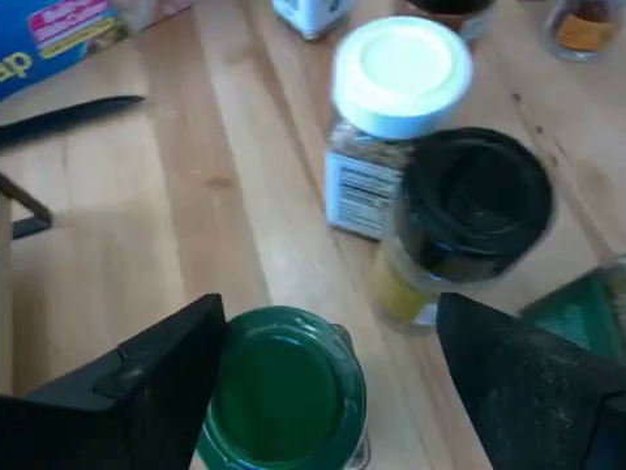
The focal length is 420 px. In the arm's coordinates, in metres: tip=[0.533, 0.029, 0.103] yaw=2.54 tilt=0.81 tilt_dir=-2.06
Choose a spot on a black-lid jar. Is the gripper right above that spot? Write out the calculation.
Black-lid jar: at (477, 203)
Where the gripper would land: (326, 312)
Gap right in the picture ≈ 0.045 m
Gap up in the picture ≈ 0.031 m
Picture right, in the arm's axes = (cos(yaw), sin(yaw)) = (cos(2.54), sin(2.54)) = (-0.824, 0.566)
Picture up, in the arm's axes = (-sin(yaw), cos(yaw)) = (-0.566, -0.824)
Move = gap right · picture right + gap up · picture up = 0.045 · (-0.824, 0.566) + 0.031 · (-0.566, -0.824) = (-0.055, 0.000) m
New position = tip + move = (0.533, 0.029) + (-0.055, 0.000) = (0.478, 0.029) m
Length of the move = √((-0.055)² + 0.000²) = 0.055 m
Lined up (within 0.02 m)? 0.055 ≥ 0.02, so no
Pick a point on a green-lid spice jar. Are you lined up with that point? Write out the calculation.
Green-lid spice jar: at (284, 405)
Where the gripper would land: (326, 312)
Gap right in the picture ≈ -0.011 m
Gap up in the picture ≈ -0.023 m
Picture right, in the arm's axes = (cos(yaw), sin(yaw)) = (cos(2.54), sin(2.54)) = (-0.824, 0.566)
Picture up, in the arm's axes = (-sin(yaw), cos(yaw)) = (-0.566, -0.824)
Move = gap right · picture right + gap up · picture up = -0.011 · (-0.824, 0.566) + (-0.023) · (-0.566, -0.824) = (0.022, 0.013) m
New position = tip + move = (0.533, 0.029) + (0.022, 0.013) = (0.555, 0.042) m
Length of the move = √(0.022² + 0.013²) = 0.026 m
Lined up (within 0.02 m)? 0.026 ≥ 0.02, so no
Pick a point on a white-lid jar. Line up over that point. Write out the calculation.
White-lid jar: at (402, 80)
Where the gripper would land: (326, 312)
Gap right in the picture ≈ 0.028 m
Gap up in the picture ≈ 0.075 m
Picture right, in the arm's axes = (cos(yaw), sin(yaw)) = (cos(2.54), sin(2.54)) = (-0.824, 0.566)
Picture up, in the arm's axes = (-sin(yaw), cos(yaw)) = (-0.566, -0.824)
Move = gap right · picture right + gap up · picture up = 0.028 · (-0.824, 0.566) + 0.075 · (-0.566, -0.824) = (-0.066, -0.046) m
New position = tip + move = (0.533, 0.029) + (-0.066, -0.046) = (0.467, -0.017) m
Length of the move = √((-0.066)² + (-0.046)²) = 0.080 m
Lined up before the move (within 0.02 m)? 0.080 ≥ 0.02, so no
